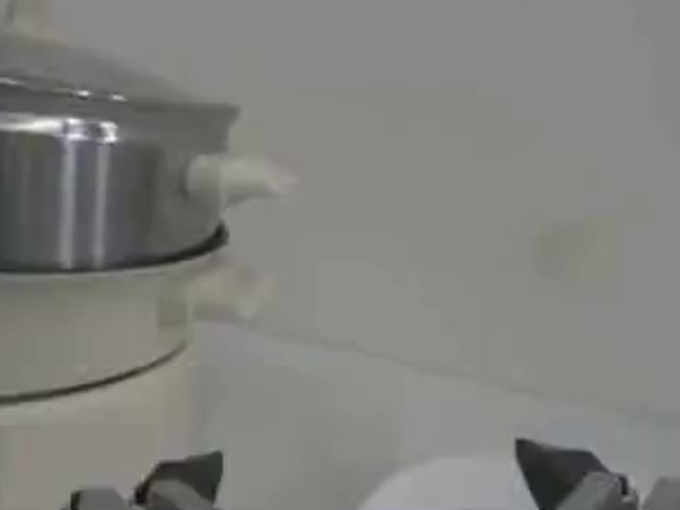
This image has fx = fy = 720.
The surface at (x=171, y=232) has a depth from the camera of 34.0 centimetres.
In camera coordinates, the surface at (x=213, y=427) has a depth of 50.9 centimetres.
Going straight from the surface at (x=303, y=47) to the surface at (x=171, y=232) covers 37.3 centimetres.
